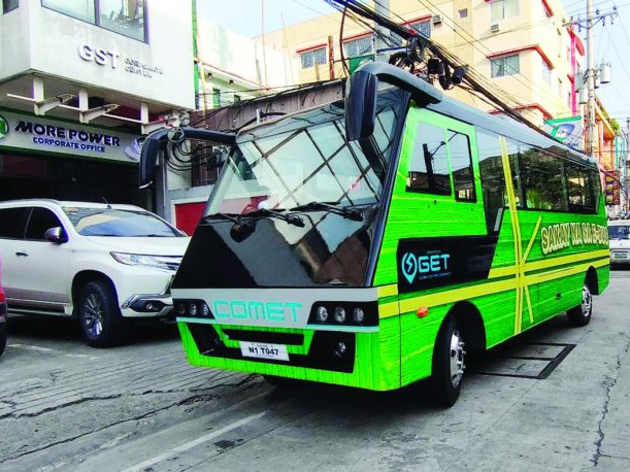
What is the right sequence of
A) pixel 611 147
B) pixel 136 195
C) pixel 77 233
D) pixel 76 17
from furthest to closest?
1. pixel 611 147
2. pixel 136 195
3. pixel 76 17
4. pixel 77 233

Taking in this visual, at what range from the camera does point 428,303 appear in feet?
14.1

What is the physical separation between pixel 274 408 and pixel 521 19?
1139 inches

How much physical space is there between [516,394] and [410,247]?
196 cm

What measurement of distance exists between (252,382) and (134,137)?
12288 millimetres

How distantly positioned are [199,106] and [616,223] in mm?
16513

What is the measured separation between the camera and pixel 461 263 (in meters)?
4.85

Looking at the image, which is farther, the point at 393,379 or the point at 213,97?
the point at 213,97

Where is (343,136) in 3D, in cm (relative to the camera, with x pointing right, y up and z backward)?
(23, 80, -457)

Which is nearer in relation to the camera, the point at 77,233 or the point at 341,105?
the point at 341,105

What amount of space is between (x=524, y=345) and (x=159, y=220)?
18.5ft

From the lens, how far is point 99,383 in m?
5.71

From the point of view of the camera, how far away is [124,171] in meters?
16.8

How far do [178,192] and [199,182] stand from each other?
724mm

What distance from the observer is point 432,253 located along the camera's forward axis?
4.45m

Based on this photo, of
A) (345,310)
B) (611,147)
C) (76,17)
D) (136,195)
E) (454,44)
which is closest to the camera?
(345,310)

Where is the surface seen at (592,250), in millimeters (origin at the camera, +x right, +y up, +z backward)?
(4441, -239, -8987)

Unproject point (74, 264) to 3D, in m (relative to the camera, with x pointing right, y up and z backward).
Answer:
(-3.13, -0.37, -7.41)

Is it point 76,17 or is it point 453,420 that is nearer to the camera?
point 453,420

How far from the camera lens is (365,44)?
35553mm

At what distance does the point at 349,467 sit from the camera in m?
3.57

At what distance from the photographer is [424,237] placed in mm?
4352

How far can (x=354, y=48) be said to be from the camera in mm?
36281
